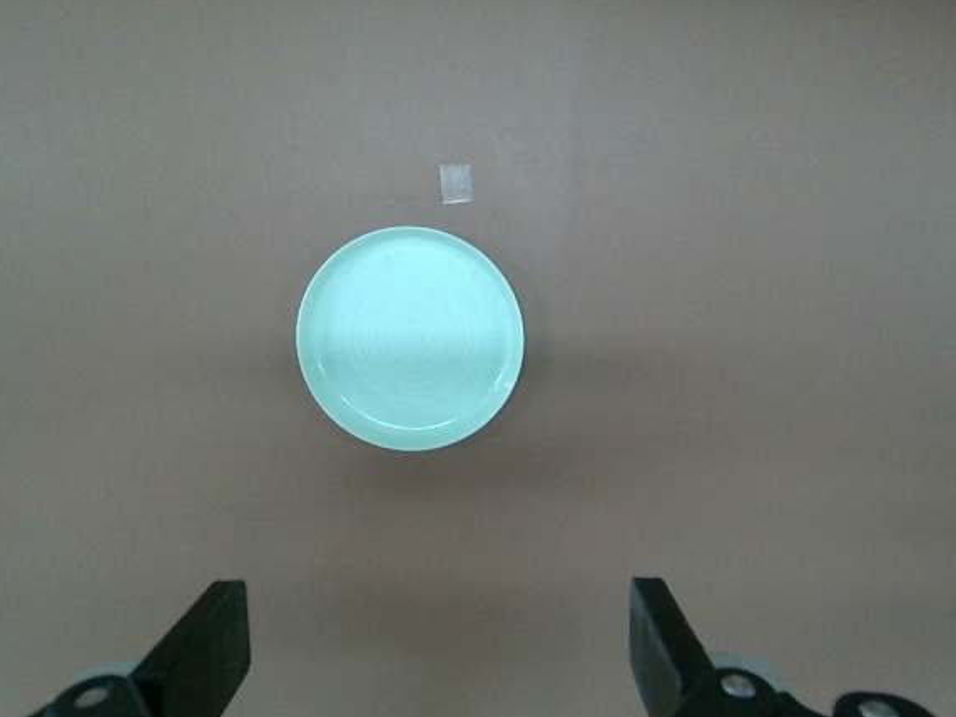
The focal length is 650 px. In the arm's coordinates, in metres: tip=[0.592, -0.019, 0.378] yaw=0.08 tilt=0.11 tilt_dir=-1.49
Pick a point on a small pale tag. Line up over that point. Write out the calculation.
Small pale tag: pixel (458, 184)
Where the gripper would land: (467, 333)
Gap right in the picture ~ -0.004 m
Gap up in the picture ~ 0.121 m
Picture right, in the arm's axes = (cos(yaw), sin(yaw)) = (cos(0.08), sin(0.08)) = (0.997, 0.080)
Picture up, in the arm's axes = (-sin(yaw), cos(yaw)) = (-0.080, 0.997)
Move = gap right * picture right + gap up * picture up = -0.004 * (0.997, 0.080) + 0.121 * (-0.080, 0.997) = (-0.014, 0.120) m
Target = tip + move = (0.592, -0.019) + (-0.014, 0.120) = (0.578, 0.101) m
Length of the move = sqrt((-0.014)**2 + 0.120**2) = 0.121 m
Lined up already (within 0.02 m)? 0.121 >= 0.02, so no
